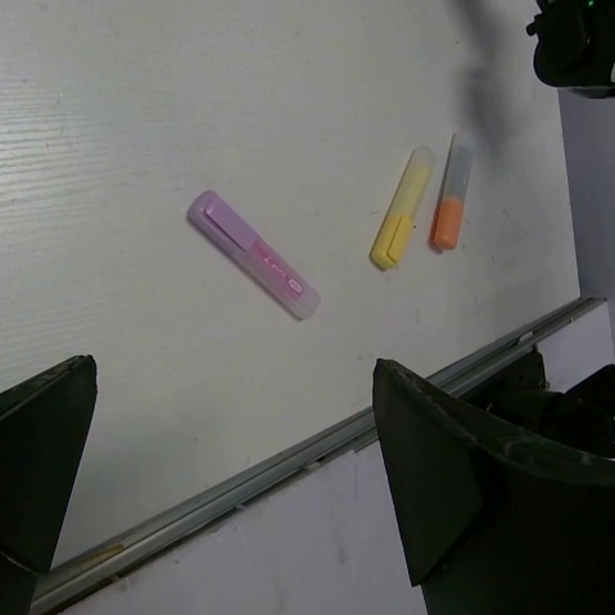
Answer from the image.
<question>If the purple highlighter @ (212, 215) were moved halfway toward the yellow highlighter @ (394, 234), would it then be right of the yellow highlighter @ (394, 234) in the camera's view?</question>
<answer>no</answer>
<question>Suppose the frame were flipped horizontally; would the yellow highlighter @ (394, 234) then be rightward of the purple highlighter @ (212, 215)?</question>
<answer>no</answer>
